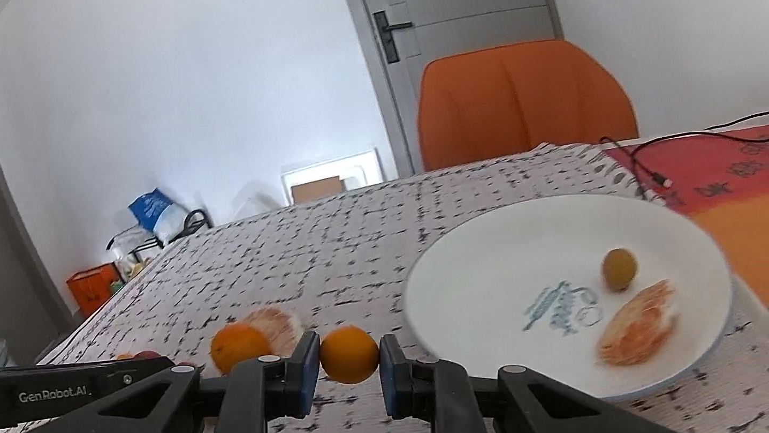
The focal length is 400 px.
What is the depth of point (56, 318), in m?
2.202
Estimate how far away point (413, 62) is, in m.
1.551
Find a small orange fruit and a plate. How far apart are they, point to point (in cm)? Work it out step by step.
Small orange fruit: pixel (348, 350), depth ≈ 12.6 cm
Plate: pixel (511, 288), depth ≈ 26.0 cm
Difference across the image ≈ 11.1 cm
Depth difference = 26.0 - 12.6 = 13.4 cm
Total distance = √(difference across the image² + depth difference²) = √(11.1² + 13.4²) = 17.4 cm
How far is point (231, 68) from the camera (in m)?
1.661
